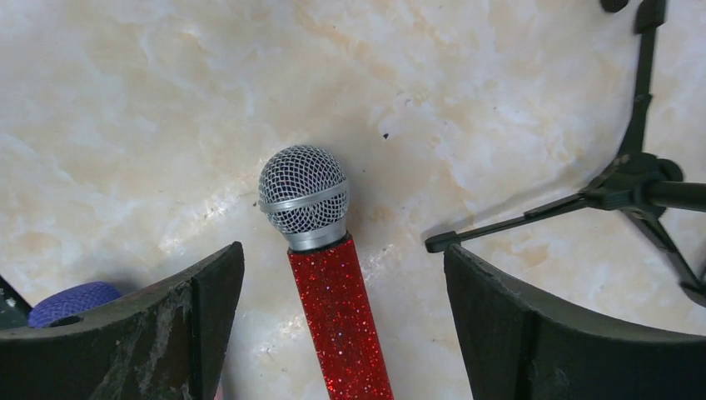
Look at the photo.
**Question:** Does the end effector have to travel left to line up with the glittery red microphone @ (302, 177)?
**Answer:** Yes.

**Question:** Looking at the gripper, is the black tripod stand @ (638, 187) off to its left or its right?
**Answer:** Right.

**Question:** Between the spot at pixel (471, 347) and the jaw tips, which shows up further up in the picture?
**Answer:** The jaw tips.

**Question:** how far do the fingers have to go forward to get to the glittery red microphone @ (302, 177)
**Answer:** 4.8 centimeters.

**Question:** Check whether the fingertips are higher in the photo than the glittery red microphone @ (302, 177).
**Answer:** No.

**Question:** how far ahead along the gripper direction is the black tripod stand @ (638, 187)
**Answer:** 5.5 centimeters.

